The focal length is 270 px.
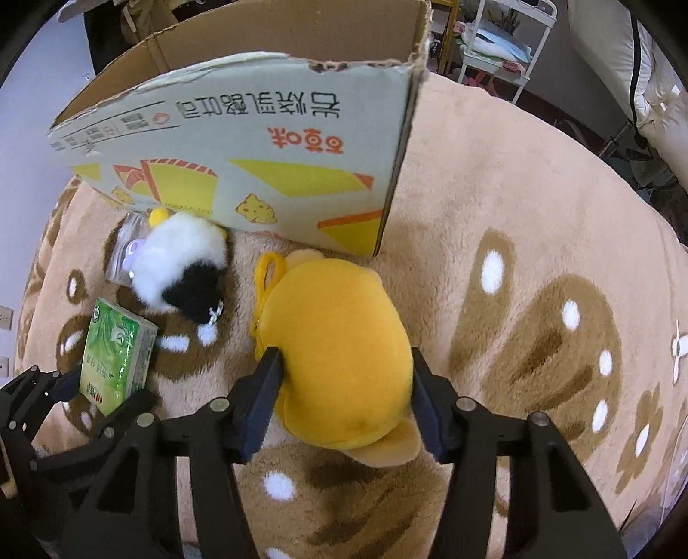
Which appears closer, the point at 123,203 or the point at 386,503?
the point at 386,503

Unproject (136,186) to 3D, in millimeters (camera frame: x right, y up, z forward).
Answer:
(-131, 63, 122)

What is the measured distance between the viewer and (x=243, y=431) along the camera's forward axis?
0.066 meters

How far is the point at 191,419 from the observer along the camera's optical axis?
0.066 meters

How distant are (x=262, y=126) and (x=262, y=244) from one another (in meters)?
0.091

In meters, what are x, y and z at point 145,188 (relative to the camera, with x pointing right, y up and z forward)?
(-0.122, 0.060, 0.122)

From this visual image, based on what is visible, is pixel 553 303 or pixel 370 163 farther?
pixel 553 303

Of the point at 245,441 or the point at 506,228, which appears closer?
the point at 245,441

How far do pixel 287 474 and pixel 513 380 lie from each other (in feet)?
0.486

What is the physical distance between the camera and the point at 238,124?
2.70 inches

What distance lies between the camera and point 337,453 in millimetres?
128

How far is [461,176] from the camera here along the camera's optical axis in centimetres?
17.0

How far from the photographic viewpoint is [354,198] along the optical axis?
0.098 metres

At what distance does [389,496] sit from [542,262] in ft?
0.612

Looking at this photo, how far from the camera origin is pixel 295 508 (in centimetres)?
11.8

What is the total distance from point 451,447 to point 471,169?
18.7 cm

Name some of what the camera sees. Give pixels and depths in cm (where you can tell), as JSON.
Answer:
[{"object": "yellow plush toy", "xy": [339, 344], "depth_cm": 9.6}, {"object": "blanket", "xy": [537, 193], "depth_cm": 16.7}, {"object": "white pillow", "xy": [658, 86]}, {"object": "shelf rack", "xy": [494, 34]}, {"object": "open cardboard box", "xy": [257, 142], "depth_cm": 7.6}]

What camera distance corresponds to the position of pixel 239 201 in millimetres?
117
